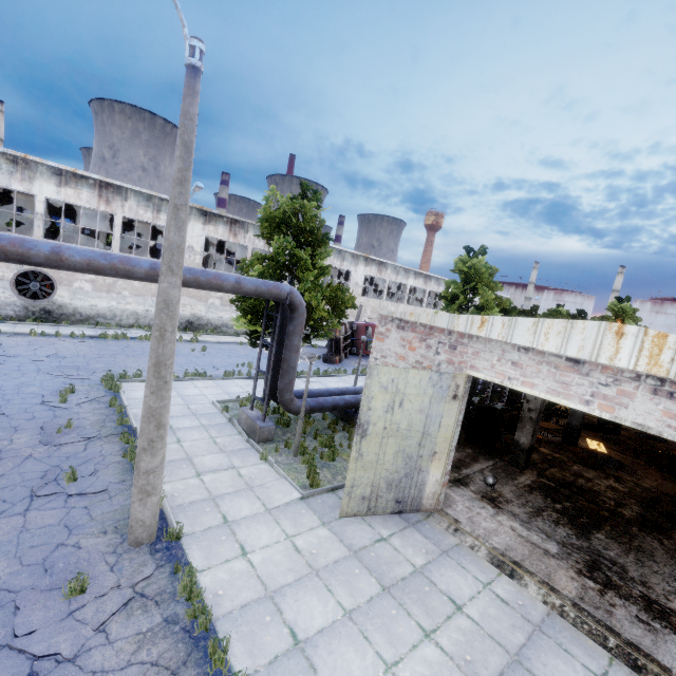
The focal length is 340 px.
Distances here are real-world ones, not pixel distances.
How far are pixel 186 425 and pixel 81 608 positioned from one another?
678cm

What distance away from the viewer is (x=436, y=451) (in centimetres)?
875

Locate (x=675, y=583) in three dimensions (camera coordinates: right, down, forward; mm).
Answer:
(8003, 5824, 8016)

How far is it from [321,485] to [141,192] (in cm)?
2452

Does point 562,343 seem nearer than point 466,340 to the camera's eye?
Yes

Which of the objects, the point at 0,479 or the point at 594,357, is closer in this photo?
the point at 594,357

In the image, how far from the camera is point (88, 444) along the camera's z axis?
9.55 m

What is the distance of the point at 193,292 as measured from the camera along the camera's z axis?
27.7 m

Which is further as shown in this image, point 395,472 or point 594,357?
point 395,472

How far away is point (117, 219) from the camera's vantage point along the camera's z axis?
23516 mm

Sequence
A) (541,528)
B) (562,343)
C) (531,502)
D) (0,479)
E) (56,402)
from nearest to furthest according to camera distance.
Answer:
(562,343)
(0,479)
(541,528)
(531,502)
(56,402)

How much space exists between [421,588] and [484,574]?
1.68 m

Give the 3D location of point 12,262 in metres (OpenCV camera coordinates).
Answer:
(-6.71, -1.55, 6.96)

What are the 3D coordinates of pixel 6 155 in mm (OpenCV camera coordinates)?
(-19257, -10596, 19656)

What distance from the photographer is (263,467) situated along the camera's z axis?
9.98 metres

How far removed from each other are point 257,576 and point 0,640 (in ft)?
11.6

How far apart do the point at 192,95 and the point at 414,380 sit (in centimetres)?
702

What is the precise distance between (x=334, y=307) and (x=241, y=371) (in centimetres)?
873

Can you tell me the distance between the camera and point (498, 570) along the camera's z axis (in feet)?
24.7

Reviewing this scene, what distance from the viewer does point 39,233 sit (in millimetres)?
21219

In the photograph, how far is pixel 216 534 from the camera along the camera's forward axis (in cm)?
711

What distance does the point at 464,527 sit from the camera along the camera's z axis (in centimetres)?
869

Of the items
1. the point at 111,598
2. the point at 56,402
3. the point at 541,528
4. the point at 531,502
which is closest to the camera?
the point at 111,598
